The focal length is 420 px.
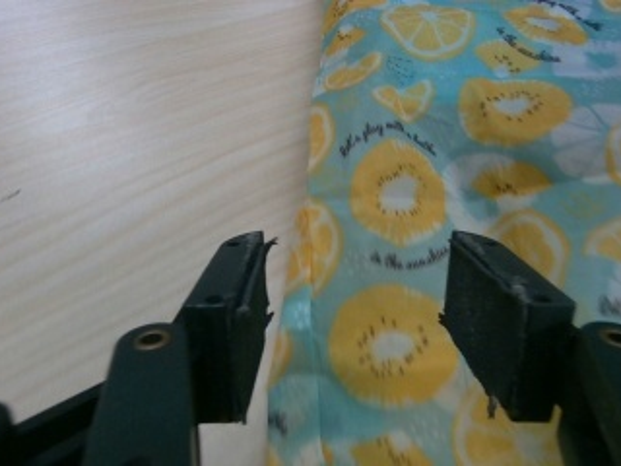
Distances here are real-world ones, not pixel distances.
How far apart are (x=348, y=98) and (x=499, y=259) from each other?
0.15 metres

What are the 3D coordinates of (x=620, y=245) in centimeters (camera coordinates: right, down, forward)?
(13.6, 0.6, 17.9)

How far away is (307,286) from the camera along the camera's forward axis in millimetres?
177

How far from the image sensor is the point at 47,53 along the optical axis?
26.4 cm

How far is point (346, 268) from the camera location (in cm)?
17.6

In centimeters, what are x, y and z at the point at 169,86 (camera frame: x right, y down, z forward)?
(-8.4, -8.7, 25.4)

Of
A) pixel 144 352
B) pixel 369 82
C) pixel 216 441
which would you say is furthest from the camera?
pixel 369 82

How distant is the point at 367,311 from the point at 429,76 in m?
0.13

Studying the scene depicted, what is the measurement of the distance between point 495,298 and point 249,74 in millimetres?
228

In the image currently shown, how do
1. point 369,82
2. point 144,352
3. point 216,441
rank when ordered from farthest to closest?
point 369,82 → point 216,441 → point 144,352

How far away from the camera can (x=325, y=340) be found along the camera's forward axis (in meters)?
0.17

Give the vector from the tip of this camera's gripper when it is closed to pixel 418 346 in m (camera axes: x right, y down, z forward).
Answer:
(0.029, 0.037, 0.051)

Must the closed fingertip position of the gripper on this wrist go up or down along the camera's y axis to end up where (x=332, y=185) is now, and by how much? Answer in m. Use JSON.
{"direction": "up", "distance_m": 0.029}

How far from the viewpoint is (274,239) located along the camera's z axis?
201 millimetres

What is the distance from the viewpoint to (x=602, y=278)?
17.4 centimetres

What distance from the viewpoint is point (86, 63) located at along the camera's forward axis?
0.26 m

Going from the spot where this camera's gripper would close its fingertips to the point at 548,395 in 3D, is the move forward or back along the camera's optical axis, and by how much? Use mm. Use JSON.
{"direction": "back", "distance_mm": 40}

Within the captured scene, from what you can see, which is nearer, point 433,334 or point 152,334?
point 152,334

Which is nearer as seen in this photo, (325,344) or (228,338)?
(228,338)

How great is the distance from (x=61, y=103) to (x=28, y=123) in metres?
0.02

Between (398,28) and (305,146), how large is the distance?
0.09 metres

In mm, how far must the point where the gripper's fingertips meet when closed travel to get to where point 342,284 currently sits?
62

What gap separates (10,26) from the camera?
277mm

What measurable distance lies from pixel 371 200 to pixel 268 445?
0.350 feet

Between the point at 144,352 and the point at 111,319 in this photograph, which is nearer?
the point at 144,352

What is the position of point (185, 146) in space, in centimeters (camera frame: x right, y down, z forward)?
(-6.7, -4.6, 22.7)

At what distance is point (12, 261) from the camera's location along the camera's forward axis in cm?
18.6
